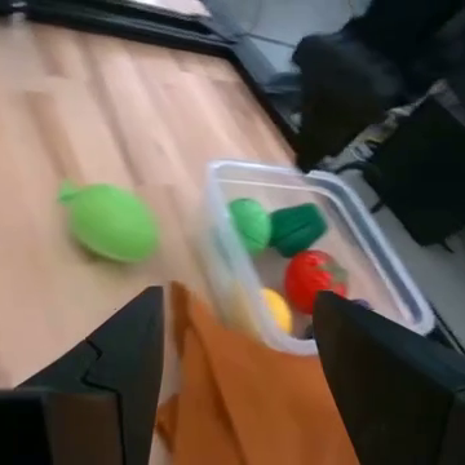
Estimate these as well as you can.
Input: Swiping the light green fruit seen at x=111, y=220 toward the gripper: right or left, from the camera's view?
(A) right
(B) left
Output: (A)
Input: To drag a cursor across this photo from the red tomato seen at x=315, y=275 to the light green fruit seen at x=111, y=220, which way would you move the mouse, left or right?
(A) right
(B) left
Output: (B)
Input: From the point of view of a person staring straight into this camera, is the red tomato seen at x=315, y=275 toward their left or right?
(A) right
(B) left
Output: (B)
